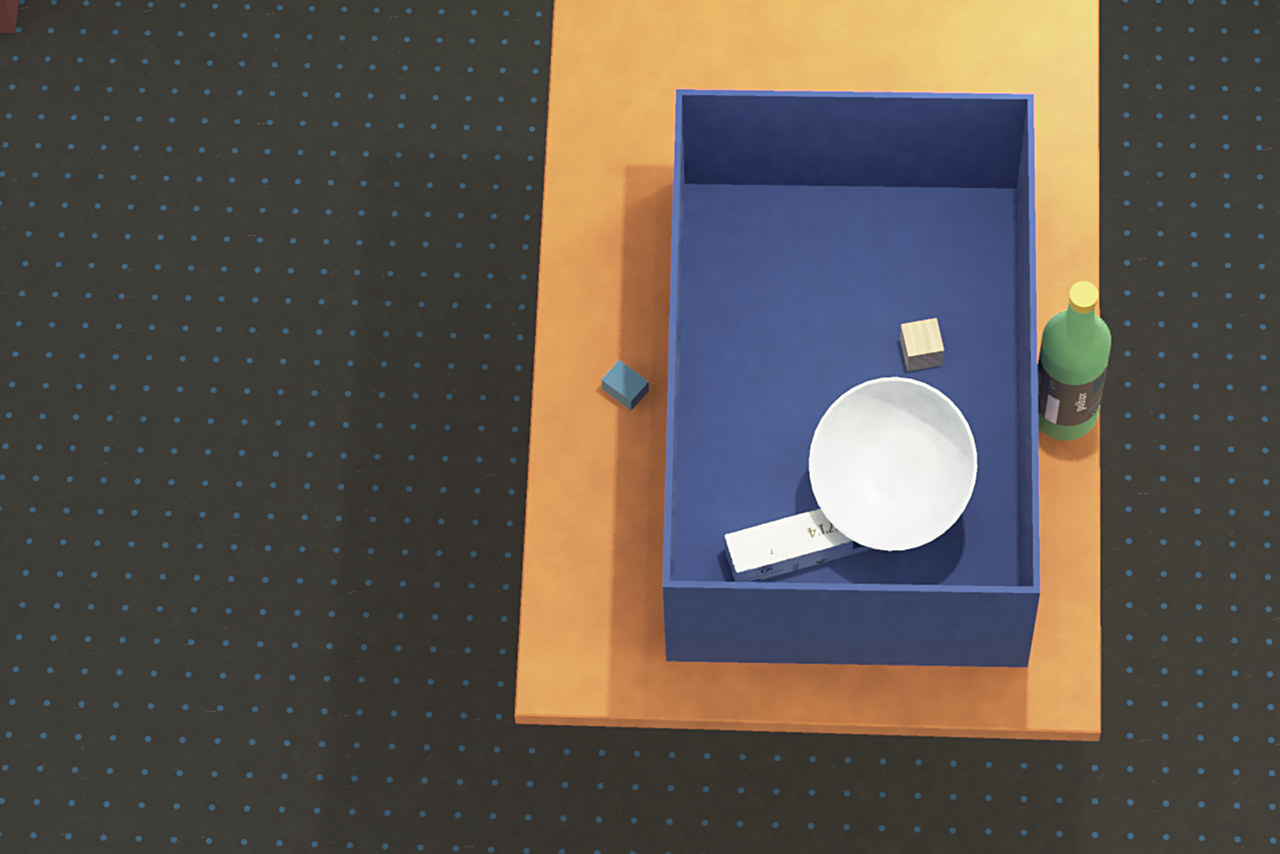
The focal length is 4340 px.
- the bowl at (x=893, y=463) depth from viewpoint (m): 4.83
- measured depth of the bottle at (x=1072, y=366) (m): 4.73
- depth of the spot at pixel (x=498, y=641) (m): 5.79
